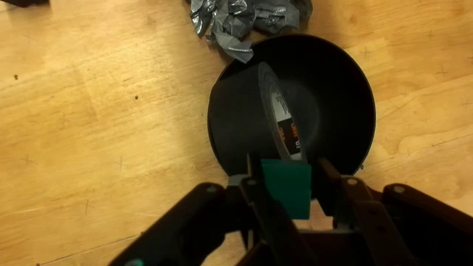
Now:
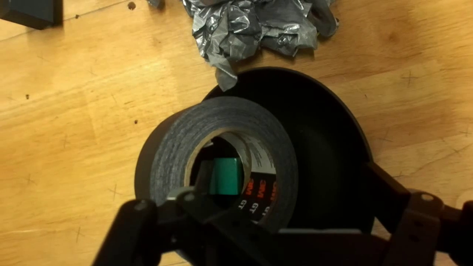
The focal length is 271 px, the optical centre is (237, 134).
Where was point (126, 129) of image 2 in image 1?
[127, 104]
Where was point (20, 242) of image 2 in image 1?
[25, 221]
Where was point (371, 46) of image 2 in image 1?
[336, 26]
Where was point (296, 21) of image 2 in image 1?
[282, 5]
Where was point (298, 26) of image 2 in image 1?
[284, 8]
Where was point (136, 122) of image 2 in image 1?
[136, 97]
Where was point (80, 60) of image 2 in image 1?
[72, 39]
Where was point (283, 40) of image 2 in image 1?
[272, 20]
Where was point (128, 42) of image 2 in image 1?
[122, 22]
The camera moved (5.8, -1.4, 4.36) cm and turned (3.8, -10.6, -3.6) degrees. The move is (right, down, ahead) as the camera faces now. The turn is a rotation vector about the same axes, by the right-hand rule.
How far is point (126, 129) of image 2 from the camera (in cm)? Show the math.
Same point in image 1: (127, 104)
Lens distortion: small
Corrected for the turn = (127, 104) rotated by (-3.8, 10.6, 3.6) degrees = (184, 118)
Parallax in x = 184 - 126 = 58 px
Pixels from centre = 184 - 237 = -53 px
Depth = (focal length * move right - pixels from centre * move ahead) / parallax = (271 * 5.8 - (-53) * 4.36) / 58 = (1571.8 - (-231.08)) / 58 = 1802.88 / 58 = 31.1 cm
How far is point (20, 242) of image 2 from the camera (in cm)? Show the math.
Same point in image 1: (25, 221)
Lens distortion: small
Corrected for the turn = (25, 221) rotated by (-3.8, 10.6, 3.6) degrees = (88, 219)
Parallax in x = 88 - 20 = 68 px
Pixels from centre = 88 - 237 = -149 px
Depth = (focal length * move right - pixels from centre * move ahead) / parallax = (271 * 5.8 - (-149) * 4.36) / 68 = (1571.8 - (-649.64)) / 68 = 2221.44 / 68 = 32.7 cm
